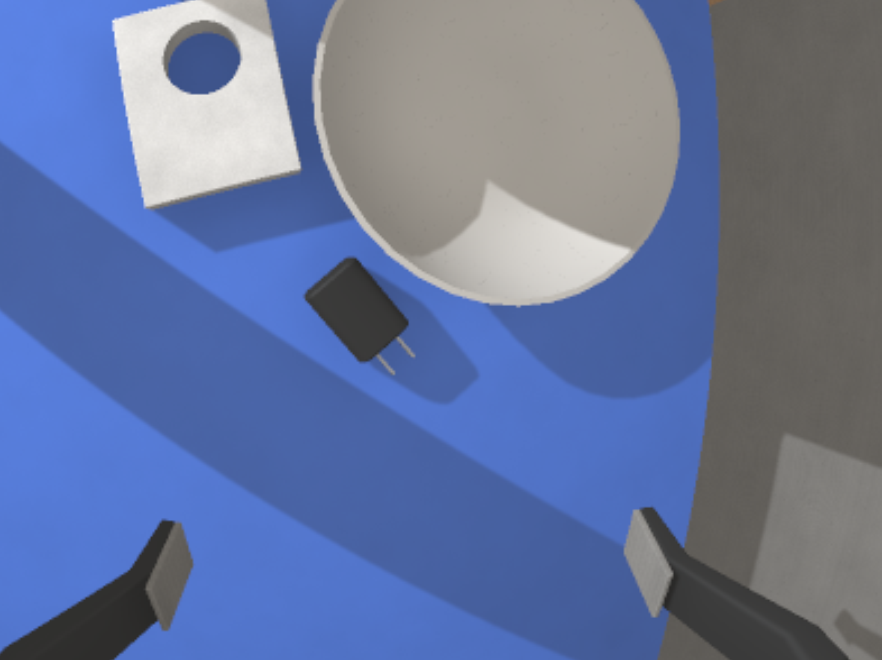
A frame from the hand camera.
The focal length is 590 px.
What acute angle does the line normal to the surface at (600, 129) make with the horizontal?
55°
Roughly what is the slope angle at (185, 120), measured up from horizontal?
0°
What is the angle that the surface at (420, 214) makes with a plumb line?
55°
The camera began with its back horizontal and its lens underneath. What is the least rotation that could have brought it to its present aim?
20°
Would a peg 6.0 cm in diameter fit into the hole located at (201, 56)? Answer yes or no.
no
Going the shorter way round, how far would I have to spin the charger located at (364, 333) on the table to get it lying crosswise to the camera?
51°
